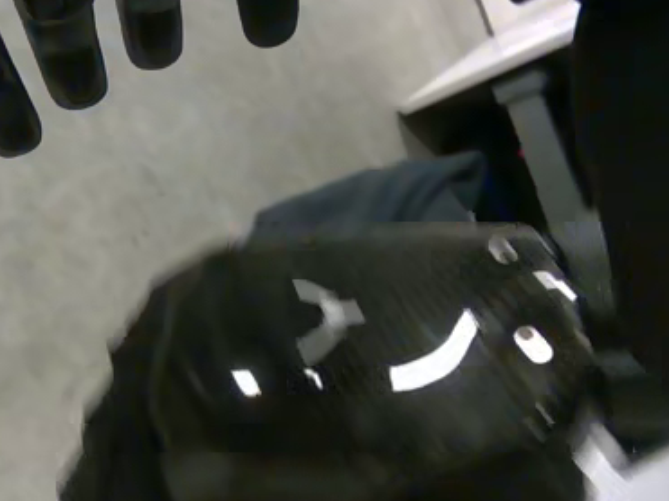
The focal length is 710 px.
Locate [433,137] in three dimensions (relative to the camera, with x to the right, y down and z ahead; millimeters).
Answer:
(263, -299, 1957)

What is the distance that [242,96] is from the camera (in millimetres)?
1232

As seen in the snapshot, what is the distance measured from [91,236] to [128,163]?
13.9cm

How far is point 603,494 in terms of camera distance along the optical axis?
414mm

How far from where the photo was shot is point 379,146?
164.8 centimetres

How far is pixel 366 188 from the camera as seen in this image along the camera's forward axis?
0.640 metres

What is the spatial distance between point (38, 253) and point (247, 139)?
0.499 meters

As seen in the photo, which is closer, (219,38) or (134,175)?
(134,175)

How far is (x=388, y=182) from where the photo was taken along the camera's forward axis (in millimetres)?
634

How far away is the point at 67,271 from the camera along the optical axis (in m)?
0.819

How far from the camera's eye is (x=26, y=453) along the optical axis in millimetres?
706

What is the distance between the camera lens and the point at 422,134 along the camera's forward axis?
6.232 feet

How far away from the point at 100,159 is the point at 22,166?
0.123 metres

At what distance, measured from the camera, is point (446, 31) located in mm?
2295

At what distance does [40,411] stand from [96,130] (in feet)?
1.249

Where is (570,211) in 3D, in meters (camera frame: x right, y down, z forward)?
(0.561, -0.089, 1.739)

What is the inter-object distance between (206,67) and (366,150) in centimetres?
50.9

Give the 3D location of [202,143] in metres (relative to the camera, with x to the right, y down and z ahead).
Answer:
(-0.205, -0.165, 1.105)

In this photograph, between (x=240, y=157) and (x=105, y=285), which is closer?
(x=105, y=285)

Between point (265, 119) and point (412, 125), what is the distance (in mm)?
661
